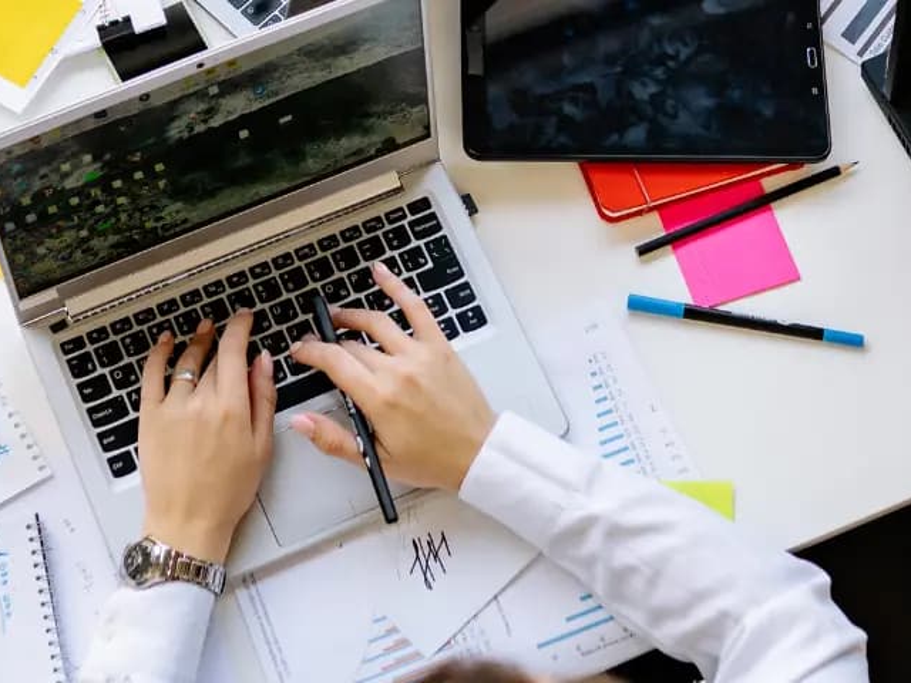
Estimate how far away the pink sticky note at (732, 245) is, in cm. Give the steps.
Edge pixels: (674, 262), (780, 225)
Physical span across the view ≈ 8.5 cm
Apparent span = √((780 - 674)² + (262 - 225)²) = 112 px
Focal length ≈ 1520 px
Distance = focal length · physical span / apparent span = 1520 · 8.5 / 112 = 115.4 cm
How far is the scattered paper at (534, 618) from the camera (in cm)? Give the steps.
Edge pixels: (441, 648), (652, 648)
Physical span across the view ≈ 15.1 cm
Apparent span = 652 - 441 = 211 px
Distance = focal length · physical span / apparent span = 1520 · 15.1 / 211 = 108.8 cm
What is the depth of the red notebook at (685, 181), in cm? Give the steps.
Edge pixels: (577, 165), (803, 166)
Physical span across the view ≈ 17.4 cm
Apparent span = √((803 - 577)² + (166 - 165)²) = 226 px
Distance = focal length · physical span / apparent span = 1520 · 17.4 / 226 = 117.0 cm
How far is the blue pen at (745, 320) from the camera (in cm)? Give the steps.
Edge pixels: (626, 302), (866, 341)
Physical span across the view ≈ 18.1 cm
Apparent span = √((866 - 626)² + (341 - 302)²) = 243 px
Distance = focal length · physical span / apparent span = 1520 · 18.1 / 243 = 113.2 cm
